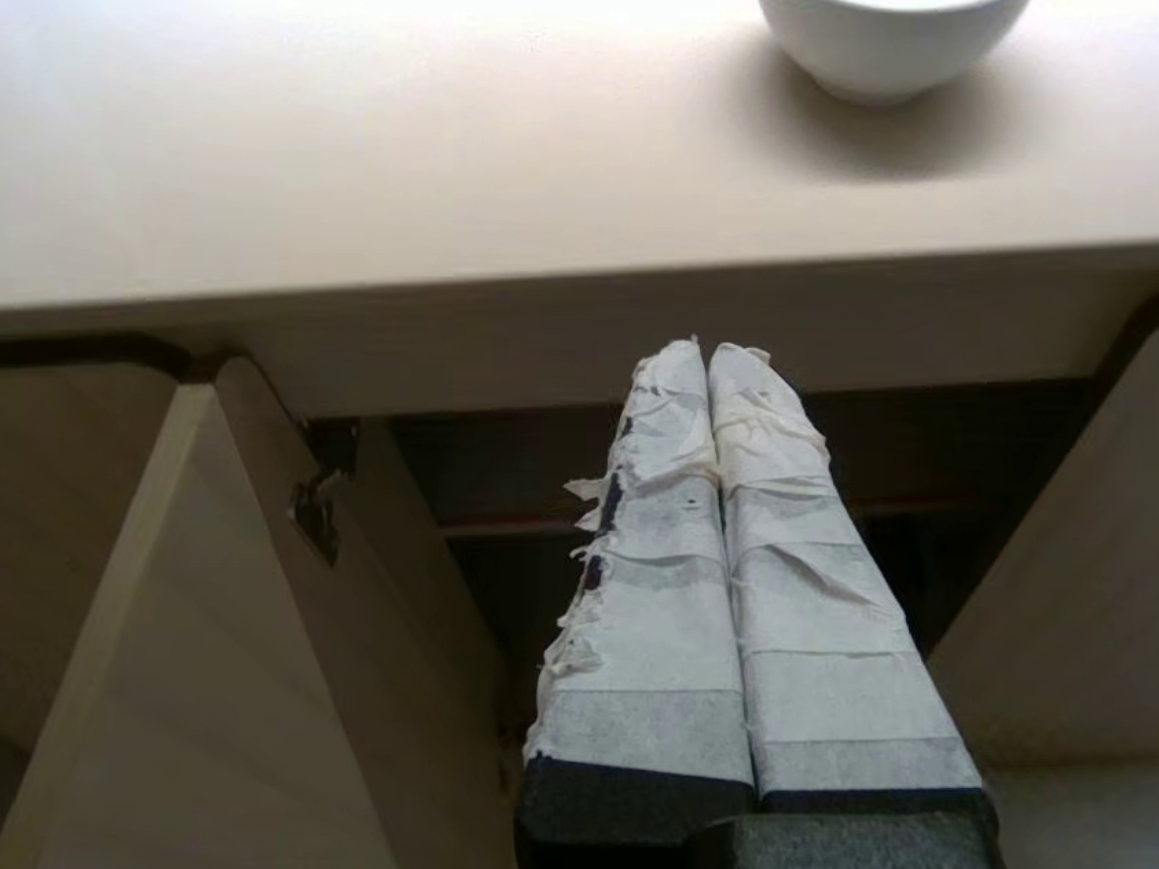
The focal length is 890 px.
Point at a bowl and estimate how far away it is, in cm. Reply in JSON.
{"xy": [913, 29], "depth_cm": 32.2}
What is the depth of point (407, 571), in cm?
65.5
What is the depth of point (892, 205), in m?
0.334
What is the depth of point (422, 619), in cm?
68.5
